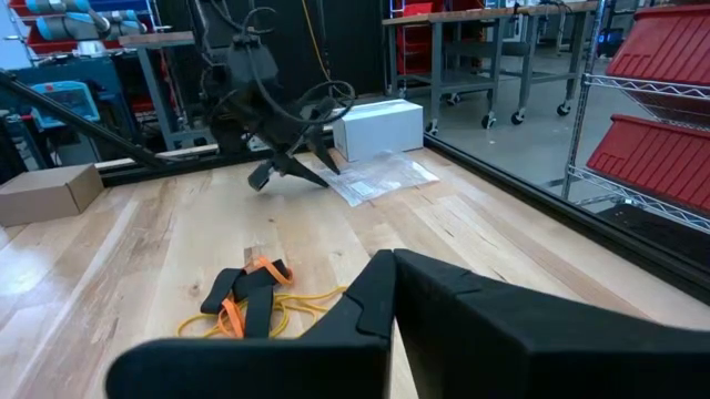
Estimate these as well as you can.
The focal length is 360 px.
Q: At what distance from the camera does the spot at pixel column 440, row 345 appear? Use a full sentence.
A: The spot at pixel column 440, row 345 is at a depth of 2.8 inches.
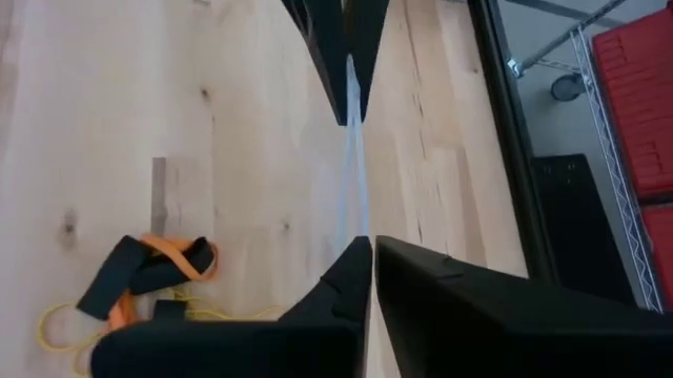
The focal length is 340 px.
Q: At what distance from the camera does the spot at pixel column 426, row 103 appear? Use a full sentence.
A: The spot at pixel column 426, row 103 is at a depth of 14.7 inches.
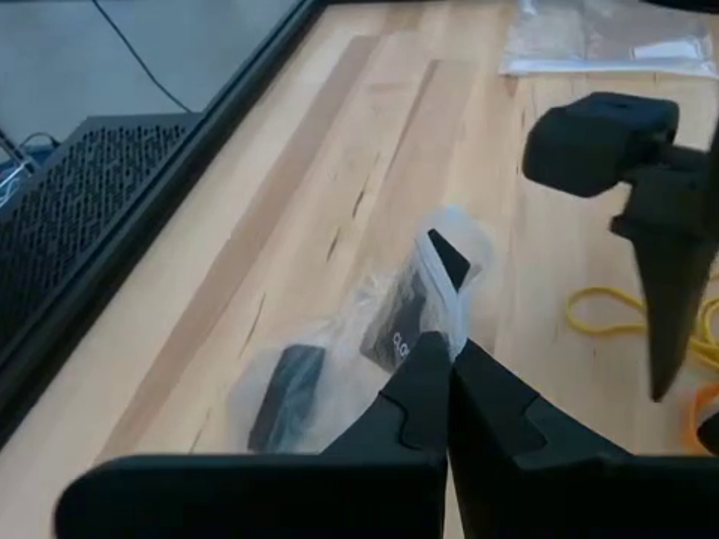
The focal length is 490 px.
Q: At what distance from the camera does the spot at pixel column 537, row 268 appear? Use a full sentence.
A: The spot at pixel column 537, row 268 is at a depth of 10.2 inches.
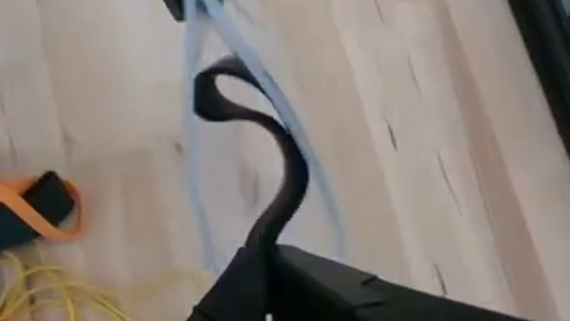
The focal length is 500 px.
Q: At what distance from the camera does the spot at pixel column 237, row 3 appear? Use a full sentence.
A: The spot at pixel column 237, row 3 is at a depth of 11.8 inches.
